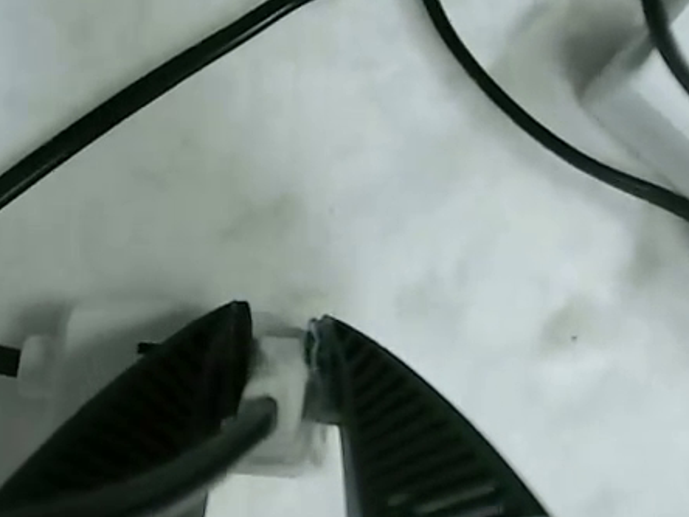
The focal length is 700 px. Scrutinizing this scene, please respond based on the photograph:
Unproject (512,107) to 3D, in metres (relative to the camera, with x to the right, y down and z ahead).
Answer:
(0.039, -0.035, 0.166)

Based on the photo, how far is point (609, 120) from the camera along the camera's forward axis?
0.169m

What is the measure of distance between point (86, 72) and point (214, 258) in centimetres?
5.1

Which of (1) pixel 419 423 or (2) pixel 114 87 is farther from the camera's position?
(2) pixel 114 87

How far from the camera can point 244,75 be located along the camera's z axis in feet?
0.524

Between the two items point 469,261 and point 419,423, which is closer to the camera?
point 419,423

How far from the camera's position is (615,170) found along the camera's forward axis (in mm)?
167

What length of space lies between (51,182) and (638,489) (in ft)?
0.487

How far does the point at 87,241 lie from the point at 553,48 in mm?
118

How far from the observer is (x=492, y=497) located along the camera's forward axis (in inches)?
3.64

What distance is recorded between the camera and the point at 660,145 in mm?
165

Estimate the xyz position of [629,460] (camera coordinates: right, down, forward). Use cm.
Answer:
(6.5, 4.6, 16.4)

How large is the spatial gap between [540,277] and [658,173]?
0.041 m

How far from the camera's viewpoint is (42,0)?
15.5 cm

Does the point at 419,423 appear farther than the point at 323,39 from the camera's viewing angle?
No

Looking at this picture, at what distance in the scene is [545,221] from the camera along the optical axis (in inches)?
6.54

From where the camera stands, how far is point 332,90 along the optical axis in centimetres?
16.2

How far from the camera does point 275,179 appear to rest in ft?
0.521

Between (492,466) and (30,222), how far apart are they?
4.30 inches

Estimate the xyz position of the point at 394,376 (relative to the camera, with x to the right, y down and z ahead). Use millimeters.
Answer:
(8, 20, 119)

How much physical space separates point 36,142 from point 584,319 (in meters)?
0.130
